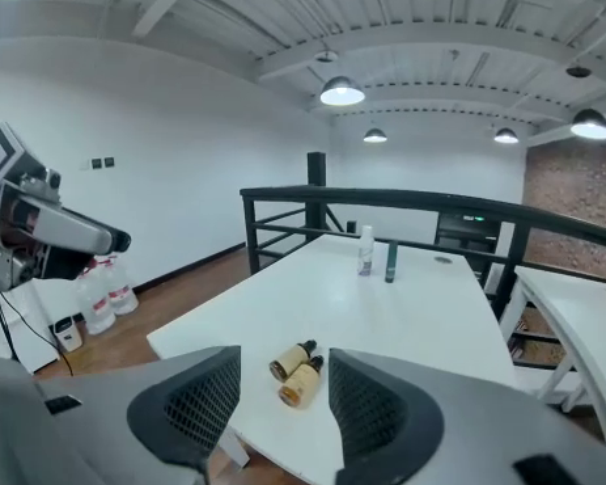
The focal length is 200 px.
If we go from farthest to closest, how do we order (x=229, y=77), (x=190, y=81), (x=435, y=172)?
(x=435, y=172) → (x=229, y=77) → (x=190, y=81)

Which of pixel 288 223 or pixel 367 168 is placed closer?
pixel 288 223

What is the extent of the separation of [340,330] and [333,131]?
20.378 feet

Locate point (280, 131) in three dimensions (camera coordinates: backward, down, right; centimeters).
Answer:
(-342.6, -207.3, -39.3)

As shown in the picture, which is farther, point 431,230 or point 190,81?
point 431,230

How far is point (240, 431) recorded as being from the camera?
0.164m

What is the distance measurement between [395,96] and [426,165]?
217.5cm

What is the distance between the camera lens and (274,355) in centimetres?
28.2

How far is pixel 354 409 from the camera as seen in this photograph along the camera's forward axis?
7.0 cm

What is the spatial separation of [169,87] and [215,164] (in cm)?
110.8

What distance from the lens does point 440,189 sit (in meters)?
4.684

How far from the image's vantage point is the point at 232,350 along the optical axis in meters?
0.089

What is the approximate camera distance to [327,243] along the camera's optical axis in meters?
0.823

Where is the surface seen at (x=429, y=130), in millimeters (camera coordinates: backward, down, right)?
(-4446, -2982, 3403)

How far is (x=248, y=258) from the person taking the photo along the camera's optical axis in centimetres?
270.8

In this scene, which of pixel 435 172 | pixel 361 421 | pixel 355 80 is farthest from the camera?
pixel 435 172

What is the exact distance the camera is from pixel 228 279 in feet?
6.965

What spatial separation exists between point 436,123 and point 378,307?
614.6cm

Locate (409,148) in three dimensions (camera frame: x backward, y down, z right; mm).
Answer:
(-4840, -2556, 2909)

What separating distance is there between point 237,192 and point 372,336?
2.838 m

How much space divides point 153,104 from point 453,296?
2757 millimetres

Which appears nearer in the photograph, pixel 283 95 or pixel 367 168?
pixel 283 95

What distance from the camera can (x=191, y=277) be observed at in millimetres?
2136
